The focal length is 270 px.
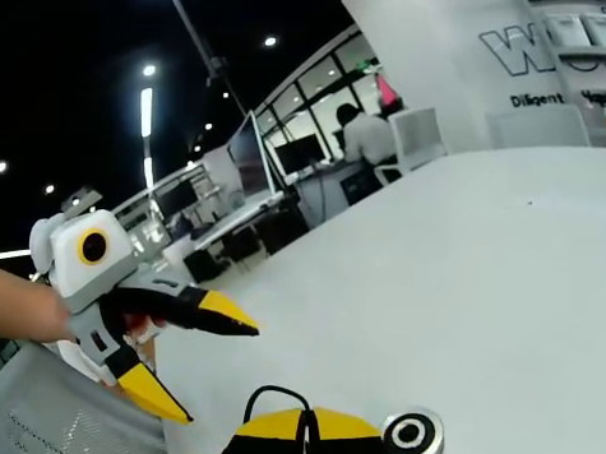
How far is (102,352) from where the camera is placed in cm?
12.8

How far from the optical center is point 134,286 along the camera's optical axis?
19.0cm

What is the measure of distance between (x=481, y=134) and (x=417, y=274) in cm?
226.3

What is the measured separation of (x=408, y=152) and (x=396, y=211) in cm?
120.4

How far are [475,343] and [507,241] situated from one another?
0.179 metres

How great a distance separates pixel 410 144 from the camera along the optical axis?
5.140ft

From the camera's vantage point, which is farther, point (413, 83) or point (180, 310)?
point (413, 83)

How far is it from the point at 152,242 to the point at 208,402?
15.213ft

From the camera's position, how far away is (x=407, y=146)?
156.1 cm

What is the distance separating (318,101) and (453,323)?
13.416 ft

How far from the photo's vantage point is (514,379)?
4.71 inches

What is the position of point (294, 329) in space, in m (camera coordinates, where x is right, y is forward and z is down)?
(-0.011, 0.301, 0.120)

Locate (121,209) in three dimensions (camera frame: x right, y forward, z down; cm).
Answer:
(-324.3, 410.5, -45.4)

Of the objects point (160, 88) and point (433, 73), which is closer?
point (433, 73)

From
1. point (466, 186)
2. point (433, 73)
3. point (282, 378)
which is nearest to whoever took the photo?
point (282, 378)

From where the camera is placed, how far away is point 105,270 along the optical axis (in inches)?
6.78

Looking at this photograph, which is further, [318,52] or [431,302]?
[318,52]

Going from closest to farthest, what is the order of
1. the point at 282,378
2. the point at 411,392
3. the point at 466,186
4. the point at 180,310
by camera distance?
the point at 411,392, the point at 180,310, the point at 282,378, the point at 466,186

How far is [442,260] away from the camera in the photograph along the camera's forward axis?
0.304 meters

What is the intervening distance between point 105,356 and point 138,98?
333.9 centimetres

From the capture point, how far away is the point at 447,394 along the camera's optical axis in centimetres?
14.0

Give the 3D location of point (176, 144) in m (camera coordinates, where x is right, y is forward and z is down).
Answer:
(-2.084, 4.062, -1.455)

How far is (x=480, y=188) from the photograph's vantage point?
490mm
